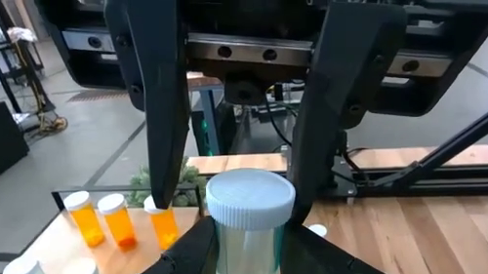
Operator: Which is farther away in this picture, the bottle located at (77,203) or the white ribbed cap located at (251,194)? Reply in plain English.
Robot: Comparing the white ribbed cap located at (251,194) and the bottle located at (77,203), the more distant object is the bottle.
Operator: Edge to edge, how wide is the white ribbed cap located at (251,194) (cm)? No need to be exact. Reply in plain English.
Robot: The true width of the white ribbed cap located at (251,194) is 3 cm.
